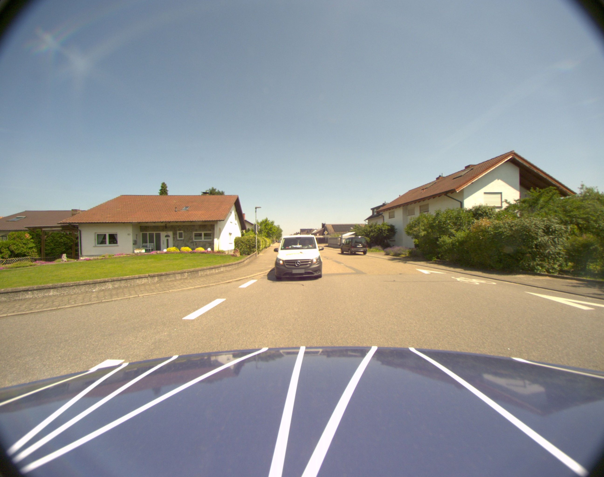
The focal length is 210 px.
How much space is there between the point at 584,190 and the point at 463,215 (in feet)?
40.4

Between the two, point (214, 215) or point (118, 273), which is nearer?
point (118, 273)

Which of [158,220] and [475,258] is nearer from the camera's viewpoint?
[475,258]

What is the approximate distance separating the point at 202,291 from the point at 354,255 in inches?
635

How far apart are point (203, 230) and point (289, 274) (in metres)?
18.3

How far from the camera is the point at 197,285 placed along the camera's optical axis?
327 inches

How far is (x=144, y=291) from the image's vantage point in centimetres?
729

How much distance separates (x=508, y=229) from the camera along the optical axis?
365 inches

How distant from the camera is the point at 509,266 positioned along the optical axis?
8951 millimetres

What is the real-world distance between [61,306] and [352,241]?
60.7ft

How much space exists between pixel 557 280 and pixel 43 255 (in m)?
36.5

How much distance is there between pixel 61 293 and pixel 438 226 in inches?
683

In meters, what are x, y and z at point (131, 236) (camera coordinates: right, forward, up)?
(-16.94, 20.88, 0.38)

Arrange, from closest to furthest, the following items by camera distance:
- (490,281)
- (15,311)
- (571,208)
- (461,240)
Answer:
(15,311) < (490,281) < (461,240) < (571,208)

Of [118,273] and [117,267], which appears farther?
[117,267]

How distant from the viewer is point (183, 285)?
8.20 meters

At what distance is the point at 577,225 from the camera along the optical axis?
16028 millimetres

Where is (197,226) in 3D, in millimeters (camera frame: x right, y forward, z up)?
(-11269, 22704, 1532)

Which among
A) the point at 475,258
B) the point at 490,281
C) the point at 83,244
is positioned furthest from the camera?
the point at 83,244

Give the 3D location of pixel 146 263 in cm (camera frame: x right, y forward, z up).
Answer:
(-1134, 1536, -161)

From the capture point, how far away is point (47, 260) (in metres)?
20.8

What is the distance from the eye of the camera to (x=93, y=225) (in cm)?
2042

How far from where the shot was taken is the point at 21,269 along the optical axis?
14.5 meters
